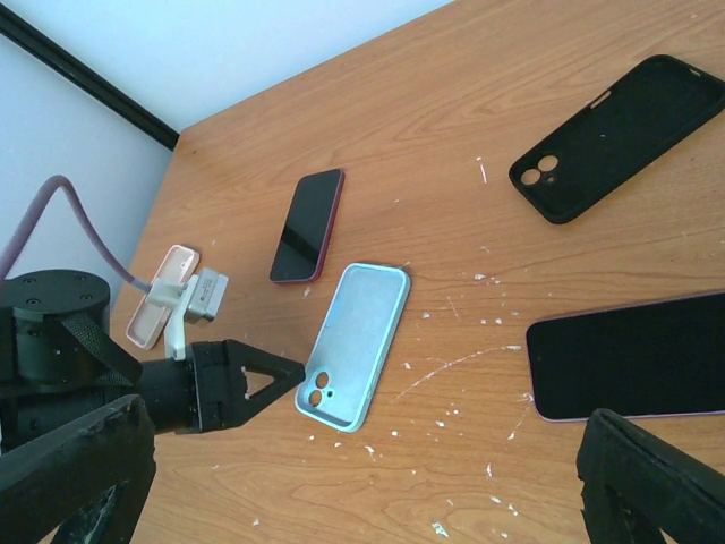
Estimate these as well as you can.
[request] What's the z-distance of the point at <65, 322> from the camera?
[reply] 10.0 inches
[request] quick q: the point at <696, 383> under 5 inches from the cam?
[reply] no
[request] I need to know which of the point at <600, 57> and the point at <24, 298> is farther from the camera.
[reply] the point at <600, 57>
[request] Camera distance of the point at <544, 334>?
[reply] 12.5 inches
[request] distance camera the point at <329, 109>
[reply] 23.8 inches
[request] Please report the distance between the lens and the point at <145, 476>.
[reply] 3.8 inches
[request] what is distance between the point at <544, 334> and the point at <145, 476>
[reply] 11.2 inches
